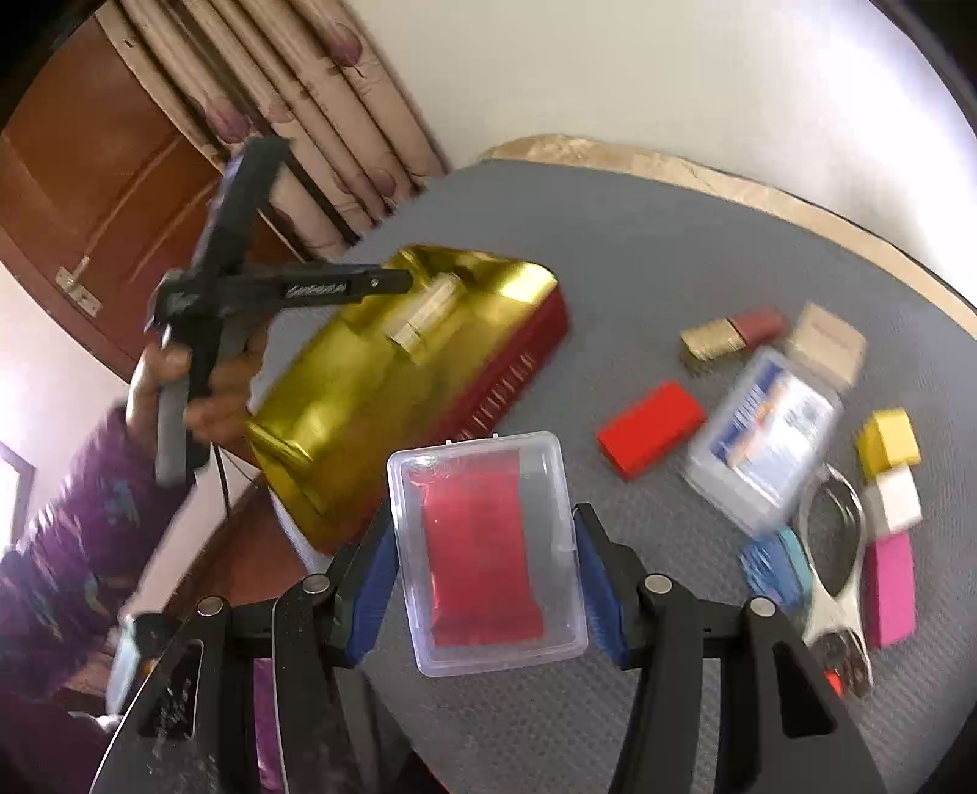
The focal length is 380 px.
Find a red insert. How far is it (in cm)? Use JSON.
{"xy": [469, 500], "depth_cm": 10.6}
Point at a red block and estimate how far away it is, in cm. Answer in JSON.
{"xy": [670, 415], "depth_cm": 19.0}
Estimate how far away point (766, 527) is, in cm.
13.4
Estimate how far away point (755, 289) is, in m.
0.21
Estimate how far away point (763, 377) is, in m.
0.16
